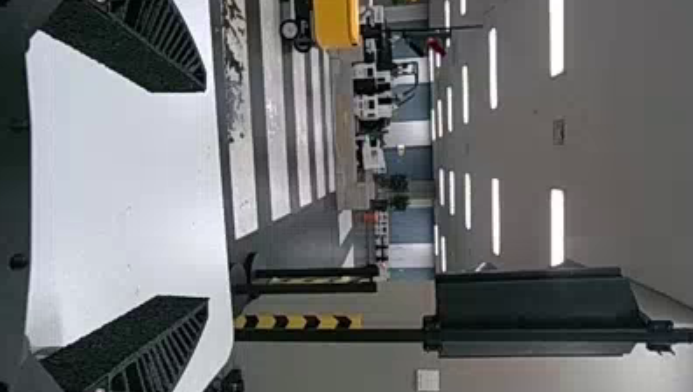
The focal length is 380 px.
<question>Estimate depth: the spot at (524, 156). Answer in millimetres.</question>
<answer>4858 mm.</answer>
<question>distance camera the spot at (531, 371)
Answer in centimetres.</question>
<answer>Approximately 209.3 cm.</answer>
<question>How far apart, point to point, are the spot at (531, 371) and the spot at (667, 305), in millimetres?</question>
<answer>Estimated: 942 mm.</answer>
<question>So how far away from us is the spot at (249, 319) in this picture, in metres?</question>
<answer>Roughly 2.321 m.</answer>
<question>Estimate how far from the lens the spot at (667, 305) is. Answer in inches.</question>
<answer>87.3 in.</answer>
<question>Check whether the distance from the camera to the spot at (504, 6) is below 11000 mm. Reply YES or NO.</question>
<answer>YES.</answer>
